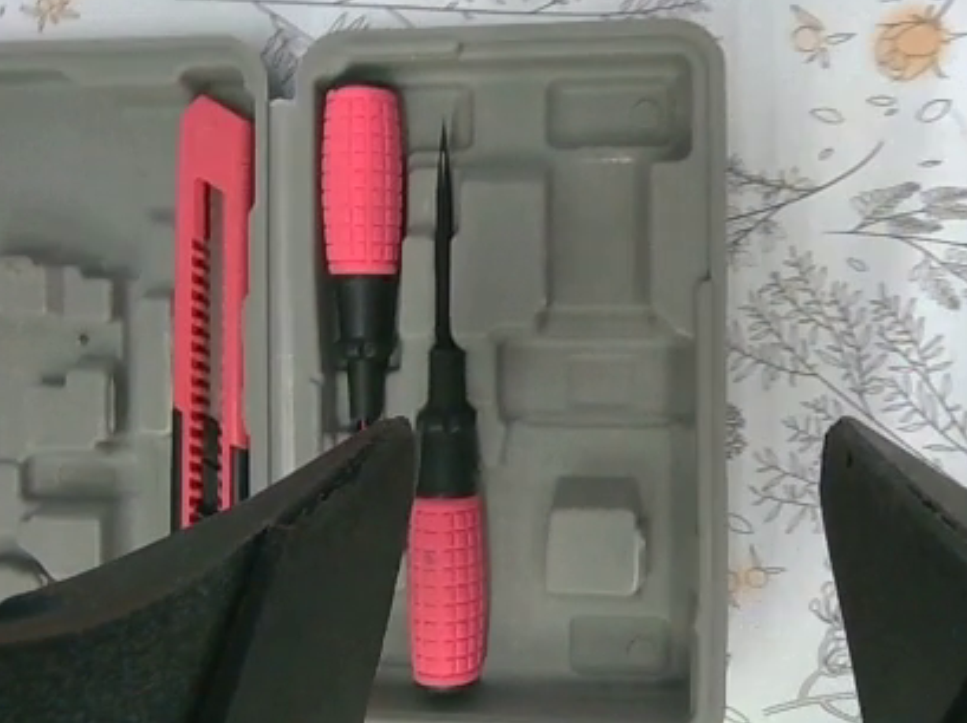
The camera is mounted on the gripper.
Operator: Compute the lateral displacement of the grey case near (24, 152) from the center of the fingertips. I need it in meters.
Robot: Left 0.189 m.
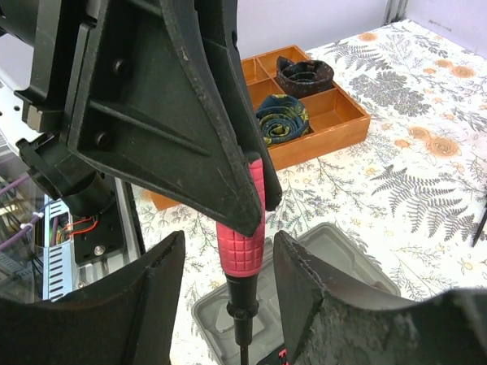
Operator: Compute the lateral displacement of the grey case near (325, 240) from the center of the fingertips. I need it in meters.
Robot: Right 0.122 m.
